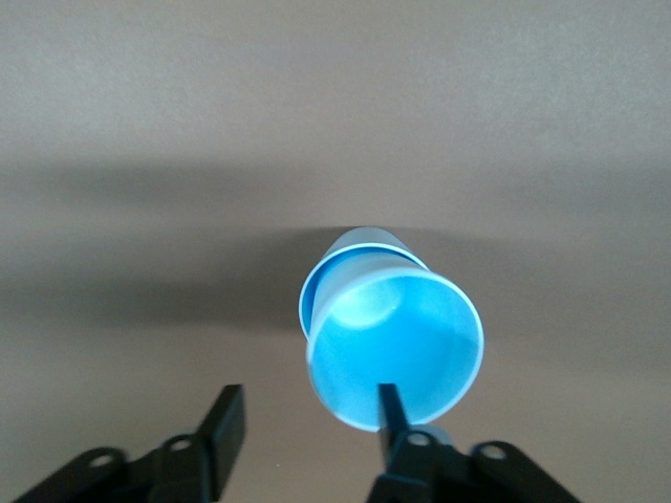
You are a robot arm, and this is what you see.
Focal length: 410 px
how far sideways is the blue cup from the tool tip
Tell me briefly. 4.2 cm to the right, roughly.
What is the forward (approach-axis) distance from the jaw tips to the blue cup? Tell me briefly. About 11.2 cm.
